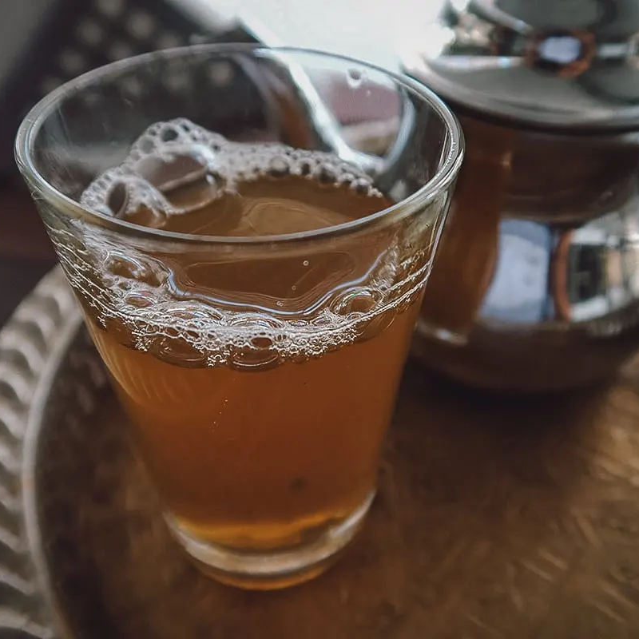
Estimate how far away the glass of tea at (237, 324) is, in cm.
18.0
